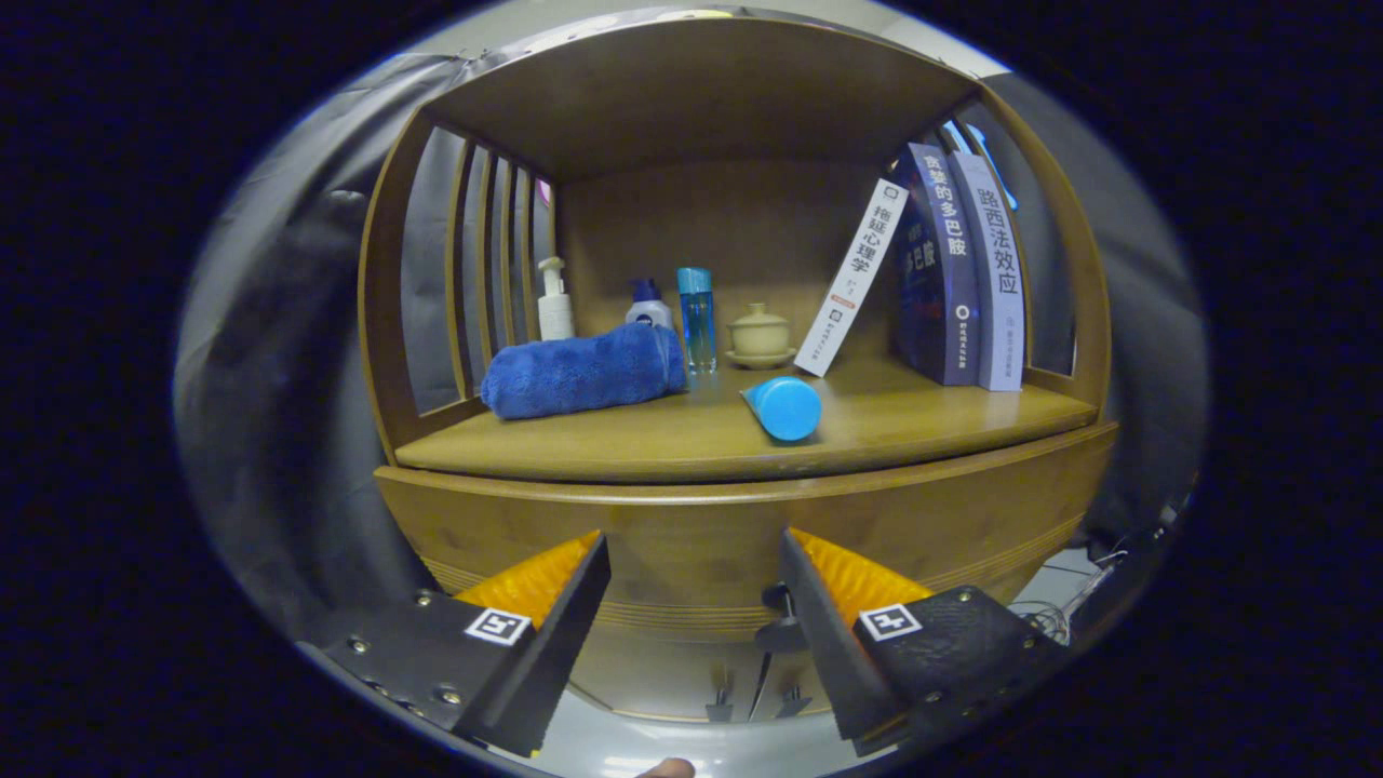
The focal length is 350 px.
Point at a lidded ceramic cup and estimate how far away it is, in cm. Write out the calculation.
Location: (760, 335)
Endpoints: (729, 336), (790, 336)
Apparent span = 790 - 729 = 61 px
Physical span: about 6.9 cm
Distance = focal length * physical span / apparent span = 350 * 6.9 / 61 = 39.6 cm
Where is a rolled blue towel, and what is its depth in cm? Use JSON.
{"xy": [585, 373], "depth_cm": 25.8}
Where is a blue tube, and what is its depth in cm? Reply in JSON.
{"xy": [787, 407], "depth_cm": 16.3}
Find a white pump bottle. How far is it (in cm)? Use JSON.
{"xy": [553, 303], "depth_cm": 40.2}
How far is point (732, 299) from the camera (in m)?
0.468
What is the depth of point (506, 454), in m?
0.185
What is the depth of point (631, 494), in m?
0.148
